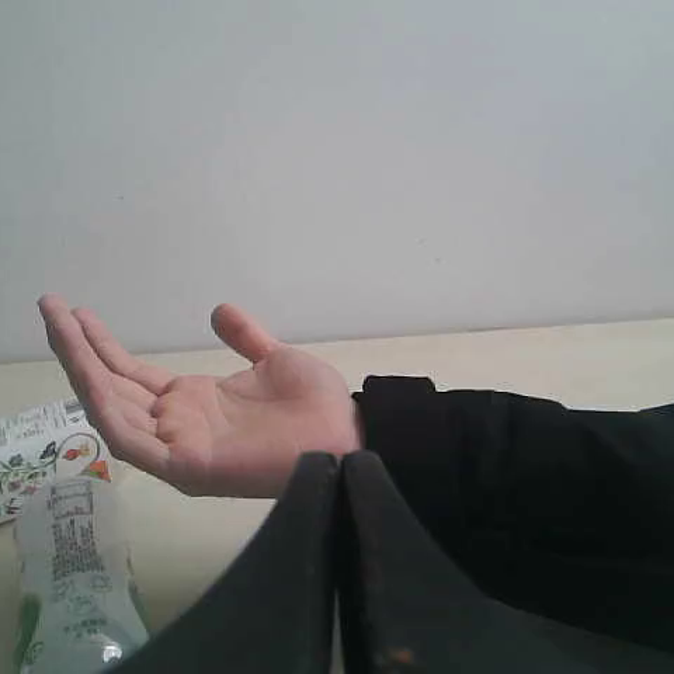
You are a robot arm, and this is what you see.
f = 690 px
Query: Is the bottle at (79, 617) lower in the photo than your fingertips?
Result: yes
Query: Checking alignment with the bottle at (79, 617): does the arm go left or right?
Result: left
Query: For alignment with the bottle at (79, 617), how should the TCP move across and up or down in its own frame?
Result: left by 11.2cm, down by 16.5cm
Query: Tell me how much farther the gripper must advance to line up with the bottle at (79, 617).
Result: about 14.3cm
